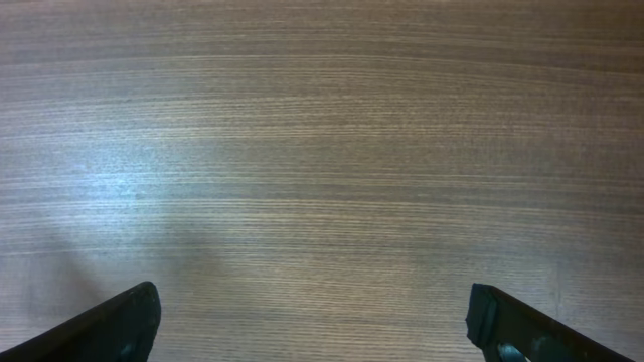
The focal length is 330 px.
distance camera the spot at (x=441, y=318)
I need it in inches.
10.3 inches
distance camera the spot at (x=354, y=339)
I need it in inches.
10.3 inches
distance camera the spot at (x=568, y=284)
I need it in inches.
10.2 inches
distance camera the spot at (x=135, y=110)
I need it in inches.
11.9 inches
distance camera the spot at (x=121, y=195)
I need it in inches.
11.5 inches
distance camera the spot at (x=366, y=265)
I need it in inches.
10.6 inches
